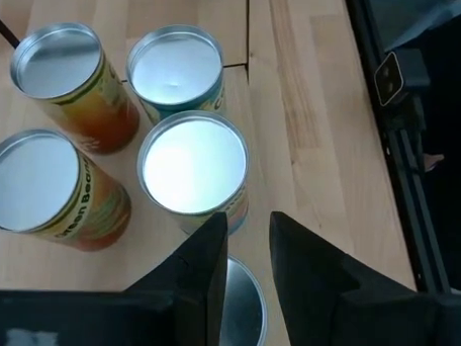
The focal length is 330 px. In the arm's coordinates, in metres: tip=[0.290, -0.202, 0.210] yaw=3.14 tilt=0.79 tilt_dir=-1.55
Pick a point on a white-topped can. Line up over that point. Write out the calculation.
White-topped can: at (194, 154)
Where the gripper would land: (233, 286)
Offset right in the image ≈ -0.025 m
Offset up in the image ≈ 0.065 m
Image right, in the arm's axes = (cos(yaw), sin(yaw)) = (cos(3.14), sin(3.14)) = (-1.000, 0.002)
Image up, in the arm's axes = (-sin(yaw), cos(yaw)) = (-0.002, -1.000)
Move = offset right × image right + offset up × image up = -0.025 × (-1.000, 0.002) + 0.065 × (-0.002, -1.000) = (0.025, -0.065) m
Target = tip + move = (0.290, -0.202) + (0.025, -0.065) = (0.315, -0.267) m
Distance to move = √(0.025² + (-0.065)²) = 0.070 m
Lined up already (within 0.02 m)? 0.070 ≥ 0.02, so no
